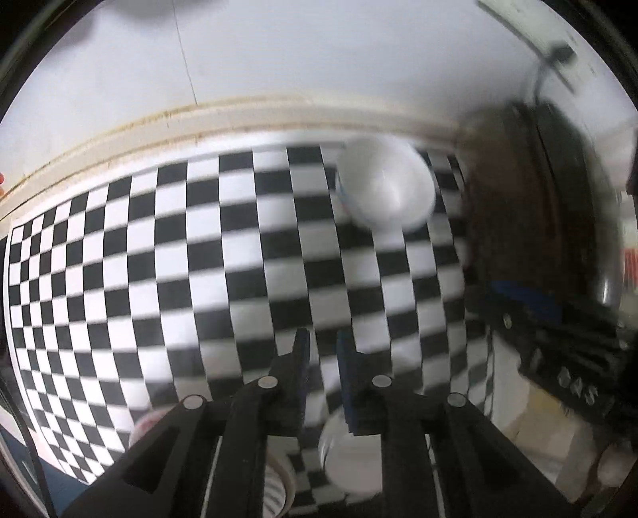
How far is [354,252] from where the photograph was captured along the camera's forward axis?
275 mm

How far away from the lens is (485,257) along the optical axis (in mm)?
269

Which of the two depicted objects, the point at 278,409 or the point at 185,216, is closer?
the point at 278,409

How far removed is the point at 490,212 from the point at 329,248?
0.215m

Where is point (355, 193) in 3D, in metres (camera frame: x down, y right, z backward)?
(-0.089, 0.040, -0.270)

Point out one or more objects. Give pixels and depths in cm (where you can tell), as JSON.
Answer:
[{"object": "cream ledge", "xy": [239, 115], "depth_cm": 24.9}, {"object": "white bowl", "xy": [386, 187], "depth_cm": 28.2}, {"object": "ribbed dish", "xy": [275, 486]}, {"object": "black-and-white checkered cloth", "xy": [199, 259], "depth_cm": 23.7}]

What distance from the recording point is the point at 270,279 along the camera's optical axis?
0.829 feet

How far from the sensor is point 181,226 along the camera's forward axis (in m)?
0.235

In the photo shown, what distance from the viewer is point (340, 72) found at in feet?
0.684

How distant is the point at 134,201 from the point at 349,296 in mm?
284

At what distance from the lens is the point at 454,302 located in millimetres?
298

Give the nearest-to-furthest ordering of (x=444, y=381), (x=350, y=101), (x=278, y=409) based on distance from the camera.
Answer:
(x=278, y=409), (x=350, y=101), (x=444, y=381)

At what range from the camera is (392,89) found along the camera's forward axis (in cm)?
23.7

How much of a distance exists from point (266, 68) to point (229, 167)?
0.408ft

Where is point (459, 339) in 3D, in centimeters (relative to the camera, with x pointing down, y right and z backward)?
(9.8, 19.7, -29.5)

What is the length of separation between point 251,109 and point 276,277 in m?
0.210

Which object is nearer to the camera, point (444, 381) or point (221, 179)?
point (221, 179)

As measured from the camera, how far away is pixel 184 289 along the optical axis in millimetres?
230
